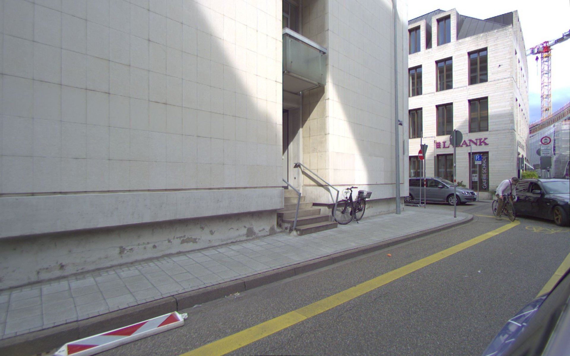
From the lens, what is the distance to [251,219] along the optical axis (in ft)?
22.4

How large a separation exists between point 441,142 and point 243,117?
23.1 meters

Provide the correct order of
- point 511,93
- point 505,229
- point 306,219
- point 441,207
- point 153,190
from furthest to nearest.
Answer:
1. point 511,93
2. point 441,207
3. point 505,229
4. point 306,219
5. point 153,190

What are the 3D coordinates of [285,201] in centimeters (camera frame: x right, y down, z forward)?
(12, 74, 851)

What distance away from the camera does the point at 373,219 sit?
9721 mm

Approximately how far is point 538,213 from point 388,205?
501 cm

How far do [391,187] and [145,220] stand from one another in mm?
9304

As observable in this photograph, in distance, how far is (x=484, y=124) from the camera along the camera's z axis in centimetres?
2712

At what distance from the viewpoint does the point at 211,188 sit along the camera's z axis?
5942mm

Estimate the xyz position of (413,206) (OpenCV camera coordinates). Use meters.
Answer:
(6.78, 1.56, 15.15)

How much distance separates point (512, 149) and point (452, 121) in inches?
331

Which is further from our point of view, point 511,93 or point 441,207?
point 511,93

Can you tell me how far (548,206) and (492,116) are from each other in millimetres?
14937

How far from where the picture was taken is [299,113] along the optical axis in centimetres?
951

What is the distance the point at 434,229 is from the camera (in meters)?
8.52

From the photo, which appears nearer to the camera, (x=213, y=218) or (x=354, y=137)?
(x=213, y=218)

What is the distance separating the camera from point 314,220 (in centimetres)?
798

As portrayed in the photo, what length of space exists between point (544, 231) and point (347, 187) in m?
5.39

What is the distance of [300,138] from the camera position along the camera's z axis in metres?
9.51

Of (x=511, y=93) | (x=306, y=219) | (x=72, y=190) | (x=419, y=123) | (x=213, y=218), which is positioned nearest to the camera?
(x=72, y=190)

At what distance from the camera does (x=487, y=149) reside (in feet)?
73.5

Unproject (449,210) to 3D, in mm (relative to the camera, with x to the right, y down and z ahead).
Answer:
(7504, 1540, 13178)

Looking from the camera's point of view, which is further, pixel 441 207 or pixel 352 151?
pixel 441 207
